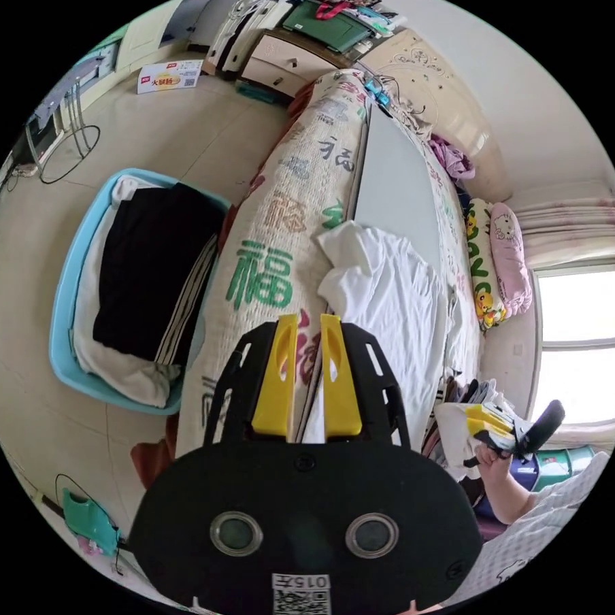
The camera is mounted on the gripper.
1. Out of the grey sheet at x=389, y=184 and the folded black garment at x=145, y=272, which is closer in?
The folded black garment.
2. How far is the grey sheet at x=389, y=184 located from the surface at x=330, y=262?
Roughly 40.6 cm.
3. Along the viewing direction, how far away is the white short-sleeve shirt at x=389, y=306?
Roughly 42.1 cm.
4. closest to cam between the surface at x=290, y=274 and the surface at x=218, y=239?
The surface at x=290, y=274.
